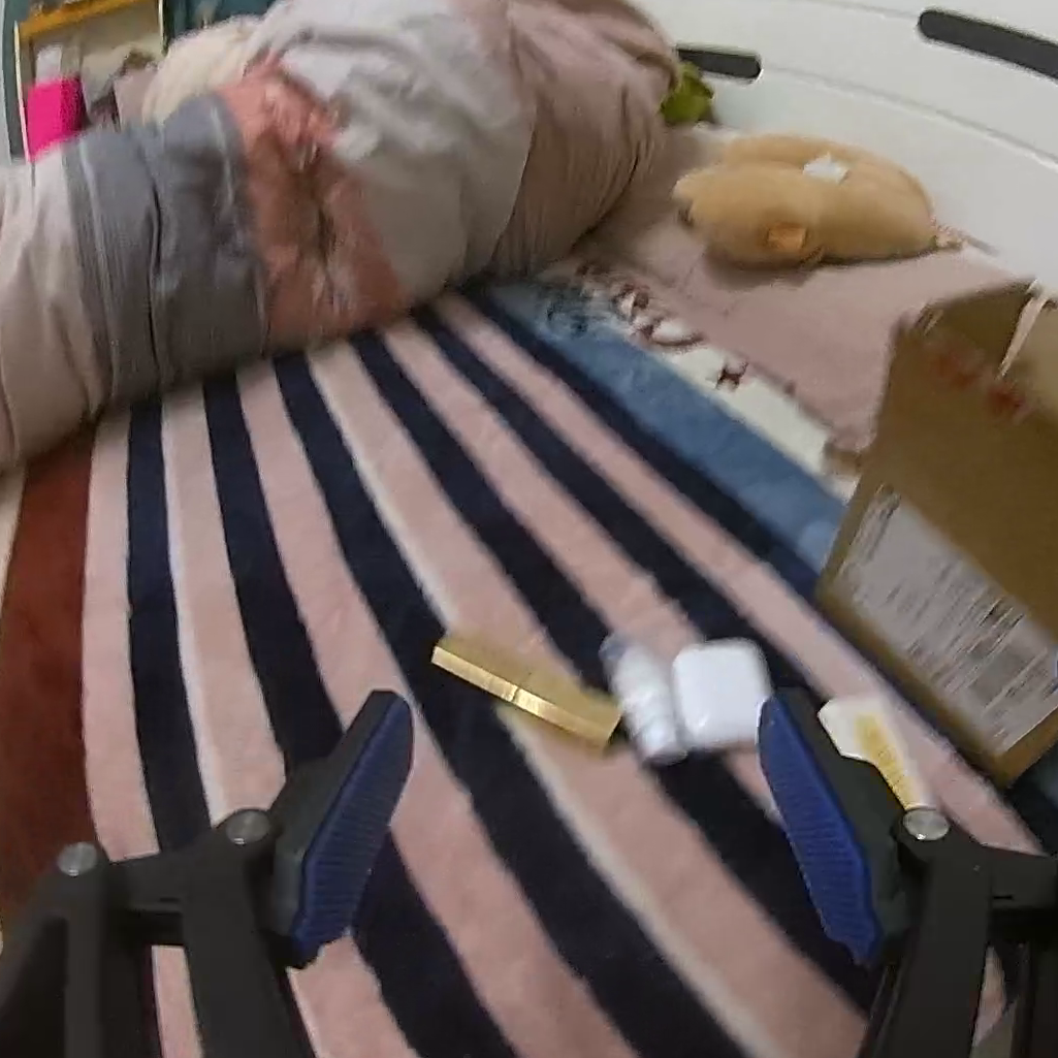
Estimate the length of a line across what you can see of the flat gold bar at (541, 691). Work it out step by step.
Physical size ~ 8.7 cm
Edge pixels: (439, 642), (616, 728)
Size in the image = sqrt((616 - 439)**2 + (728 - 642)**2) = 197 px
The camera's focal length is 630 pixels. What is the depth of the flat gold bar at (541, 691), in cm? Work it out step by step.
Depth = focal length * physical size / size in the image = 630 * 8.7 / 197 = 27.8 cm
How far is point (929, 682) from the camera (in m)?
0.27
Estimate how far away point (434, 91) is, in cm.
40.2
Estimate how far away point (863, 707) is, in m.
0.27
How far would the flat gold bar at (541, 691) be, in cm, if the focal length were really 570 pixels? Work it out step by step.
Depth = focal length * physical size / size in the image = 570 * 8.7 / 197 = 25.2 cm
